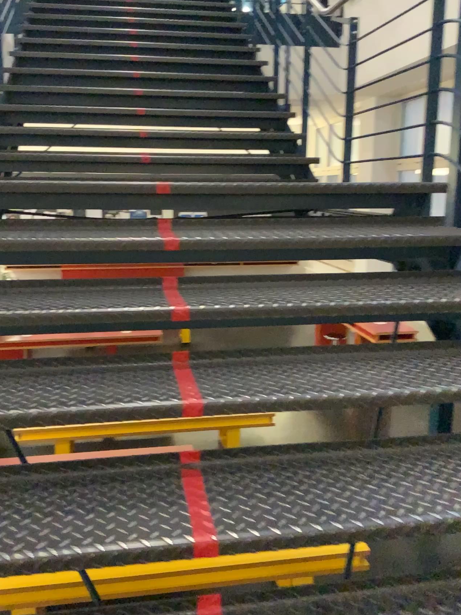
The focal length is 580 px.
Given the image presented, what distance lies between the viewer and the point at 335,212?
2.34 m

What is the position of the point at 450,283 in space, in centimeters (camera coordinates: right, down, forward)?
(71, -8, 189)

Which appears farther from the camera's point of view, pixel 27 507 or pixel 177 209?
pixel 177 209

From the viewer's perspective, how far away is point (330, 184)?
97.4 inches

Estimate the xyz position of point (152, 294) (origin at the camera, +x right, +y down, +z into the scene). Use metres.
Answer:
(-0.24, -0.04, 1.80)

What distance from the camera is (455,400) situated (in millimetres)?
1580

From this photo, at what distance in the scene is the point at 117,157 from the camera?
12.1 feet

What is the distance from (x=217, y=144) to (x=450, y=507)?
10.5 feet

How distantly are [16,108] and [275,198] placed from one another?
2672 millimetres

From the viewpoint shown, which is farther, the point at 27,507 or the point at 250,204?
the point at 250,204

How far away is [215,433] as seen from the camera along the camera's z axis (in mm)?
1494

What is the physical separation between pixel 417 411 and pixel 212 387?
0.55m

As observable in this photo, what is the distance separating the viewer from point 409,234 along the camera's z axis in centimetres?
222

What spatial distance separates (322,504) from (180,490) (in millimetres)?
317

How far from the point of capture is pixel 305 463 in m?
1.45

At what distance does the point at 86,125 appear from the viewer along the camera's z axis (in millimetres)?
4022

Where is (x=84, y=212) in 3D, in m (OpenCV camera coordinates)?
(-0.54, -0.35, 2.15)

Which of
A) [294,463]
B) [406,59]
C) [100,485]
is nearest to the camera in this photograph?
[100,485]

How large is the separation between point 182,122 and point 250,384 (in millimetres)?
3147

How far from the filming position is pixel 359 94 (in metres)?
3.22

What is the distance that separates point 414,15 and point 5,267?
6.83 feet

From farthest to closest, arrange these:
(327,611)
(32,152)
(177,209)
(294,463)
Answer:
(32,152), (177,209), (294,463), (327,611)

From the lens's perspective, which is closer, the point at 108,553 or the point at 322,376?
the point at 108,553
